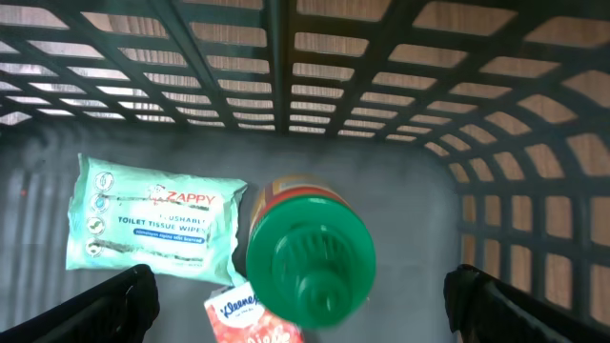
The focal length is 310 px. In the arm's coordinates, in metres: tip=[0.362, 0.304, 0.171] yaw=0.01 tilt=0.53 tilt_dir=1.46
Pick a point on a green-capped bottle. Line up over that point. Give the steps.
Green-capped bottle: pixel (310, 259)
Where the gripper would land: (303, 281)
Error right in the image ≈ 0.001 m
Error up in the image ≈ 0.009 m
Image right, in the arm's axes = (cos(yaw), sin(yaw)) = (cos(0.01), sin(0.01)) = (1.000, 0.010)
Image up, in the arm's axes = (-sin(yaw), cos(yaw)) = (-0.010, 1.000)
Move = error right × image right + error up × image up = 0.001 × (1.000, 0.010) + 0.009 × (-0.010, 1.000) = (0.001, 0.009) m
New position = tip + move = (0.362, 0.304) + (0.001, 0.009) = (0.363, 0.313) m
Distance to move = √(0.001² + 0.009²) = 0.009 m
Lined up before the move (within 0.02 m)? 0.009 < 0.02, so yes
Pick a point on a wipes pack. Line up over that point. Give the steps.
Wipes pack: pixel (152, 224)
Where the gripper would land: (303, 281)
Error right in the image ≈ -0.095 m
Error up in the image ≈ 0.005 m
Image right, in the arm's axes = (cos(yaw), sin(yaw)) = (cos(0.01), sin(0.01)) = (1.000, 0.010)
Image up, in the arm's axes = (-sin(yaw), cos(yaw)) = (-0.010, 1.000)
Move = error right × image right + error up × image up = -0.095 × (1.000, 0.010) + 0.005 × (-0.010, 1.000) = (-0.095, 0.004) m
New position = tip + move = (0.362, 0.304) + (-0.095, 0.004) = (0.267, 0.308) m
Distance to move = √((-0.095)² + 0.004²) = 0.095 m
Lined up before the move (within 0.02 m)? 0.095 ≥ 0.02, so no
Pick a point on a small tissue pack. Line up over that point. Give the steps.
Small tissue pack: pixel (250, 322)
Where the gripper would land: (303, 281)
Error right in the image ≈ -0.029 m
Error up in the image ≈ -0.064 m
Image right, in the arm's axes = (cos(yaw), sin(yaw)) = (cos(0.01), sin(0.01)) = (1.000, 0.010)
Image up, in the arm's axes = (-sin(yaw), cos(yaw)) = (-0.010, 1.000)
Move = error right × image right + error up × image up = -0.029 × (1.000, 0.010) + (-0.064) × (-0.010, 1.000) = (-0.028, -0.064) m
New position = tip + move = (0.362, 0.304) + (-0.028, -0.064) = (0.334, 0.240) m
Distance to move = √((-0.028)² + (-0.064)²) = 0.070 m
Lined up before the move (within 0.02 m)? 0.070 ≥ 0.02, so no
